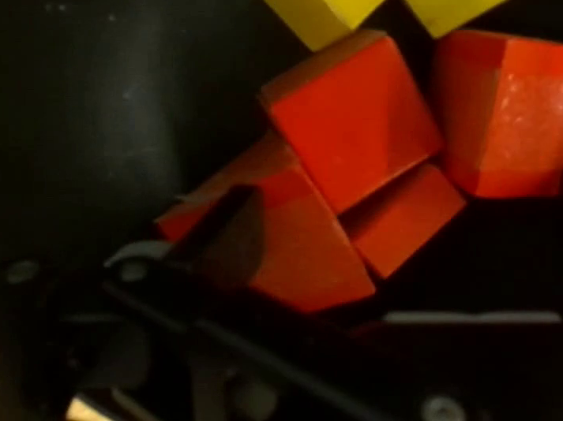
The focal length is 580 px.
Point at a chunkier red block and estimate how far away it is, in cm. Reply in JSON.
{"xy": [403, 214], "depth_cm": 15.9}
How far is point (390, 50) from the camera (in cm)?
15.0
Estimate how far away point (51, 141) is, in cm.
14.7
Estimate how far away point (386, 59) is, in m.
0.151
